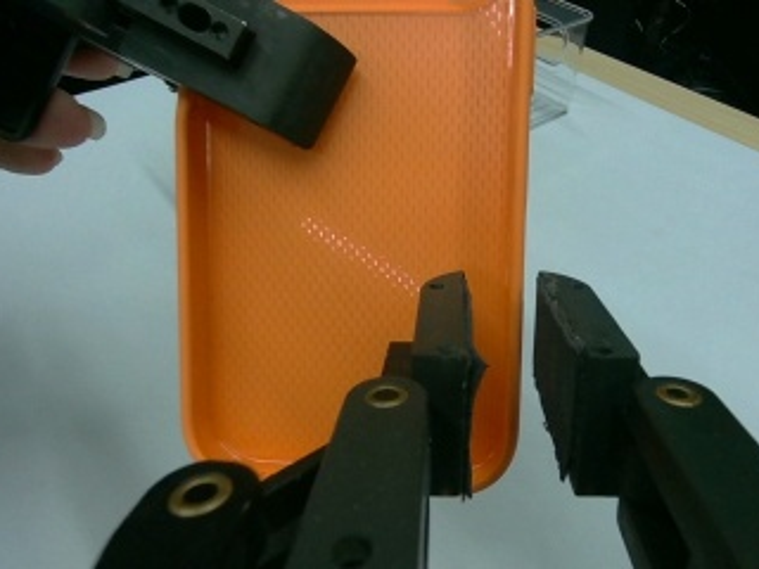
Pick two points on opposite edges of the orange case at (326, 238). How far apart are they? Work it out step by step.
Real size: about 7.0 cm
Edges: (178, 232), (522, 246)
Apparent size = sqrt((522 - 178)^2 + (246 - 232)^2) = 344 px
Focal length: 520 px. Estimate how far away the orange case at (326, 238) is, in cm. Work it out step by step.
Depth = focal length * real size / apparent size = 520 * 7.0 / 344 = 10.6 cm
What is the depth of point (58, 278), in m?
0.263
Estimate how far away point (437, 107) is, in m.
0.103
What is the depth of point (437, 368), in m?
0.072
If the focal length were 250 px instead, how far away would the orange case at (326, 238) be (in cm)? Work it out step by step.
Depth = focal length * real size / apparent size = 250 * 7.0 / 344 = 5.1 cm
